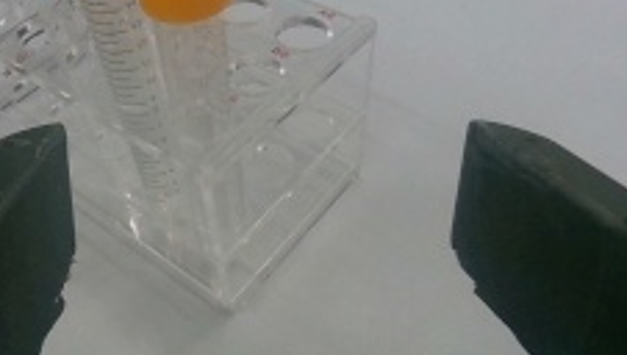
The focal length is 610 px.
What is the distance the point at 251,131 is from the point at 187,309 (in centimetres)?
7.8

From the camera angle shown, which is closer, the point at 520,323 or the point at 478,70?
the point at 520,323

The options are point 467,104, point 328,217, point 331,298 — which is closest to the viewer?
point 331,298

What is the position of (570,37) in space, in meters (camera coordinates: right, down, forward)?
(0.119, -0.066, 0.304)

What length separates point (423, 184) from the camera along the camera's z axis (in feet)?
0.798

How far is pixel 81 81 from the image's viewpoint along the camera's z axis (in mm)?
176

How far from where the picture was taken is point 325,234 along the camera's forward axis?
226mm

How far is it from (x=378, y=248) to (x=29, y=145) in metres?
0.156

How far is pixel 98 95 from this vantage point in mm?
173

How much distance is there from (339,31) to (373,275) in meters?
0.085

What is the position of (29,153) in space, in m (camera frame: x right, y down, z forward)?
(-0.041, -0.003, 0.082)

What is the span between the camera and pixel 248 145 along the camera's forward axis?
16.0 cm

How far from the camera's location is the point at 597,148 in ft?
0.846

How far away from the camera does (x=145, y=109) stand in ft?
0.536

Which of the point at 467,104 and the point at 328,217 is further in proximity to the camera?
the point at 467,104

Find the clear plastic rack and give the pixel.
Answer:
(287, 134)

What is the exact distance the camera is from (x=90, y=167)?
23.0 cm

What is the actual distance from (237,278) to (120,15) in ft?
0.332
